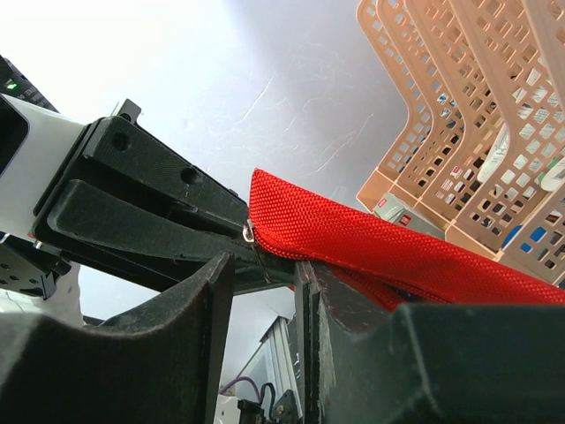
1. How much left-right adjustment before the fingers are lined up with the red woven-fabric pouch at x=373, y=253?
Right: 0.039 m
